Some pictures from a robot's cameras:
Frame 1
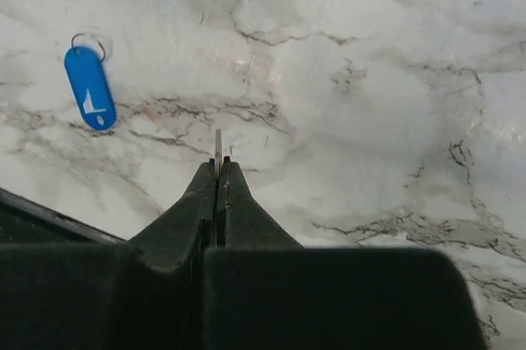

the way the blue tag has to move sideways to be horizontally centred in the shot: right.
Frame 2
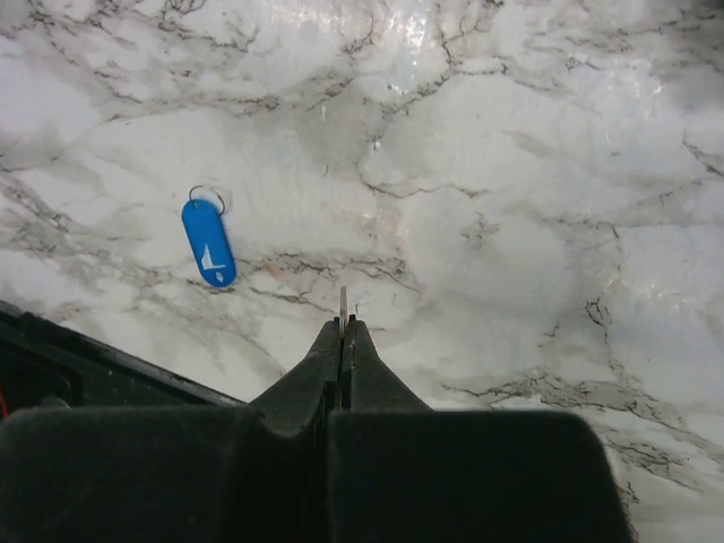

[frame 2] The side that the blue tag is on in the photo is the left.
